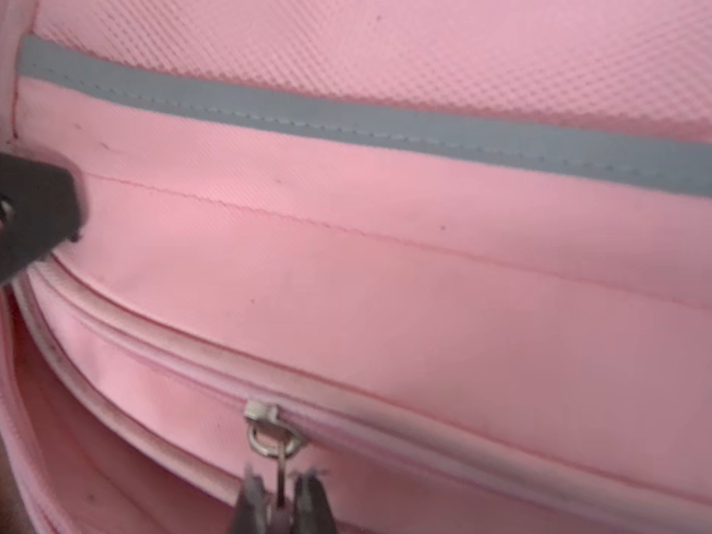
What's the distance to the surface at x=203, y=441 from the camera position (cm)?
12.0
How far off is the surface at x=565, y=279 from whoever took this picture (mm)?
102
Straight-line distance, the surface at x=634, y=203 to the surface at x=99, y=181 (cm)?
11.2
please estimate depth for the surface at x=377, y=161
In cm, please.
10.4
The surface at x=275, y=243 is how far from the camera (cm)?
11.1
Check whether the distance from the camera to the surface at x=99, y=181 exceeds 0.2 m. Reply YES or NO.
NO
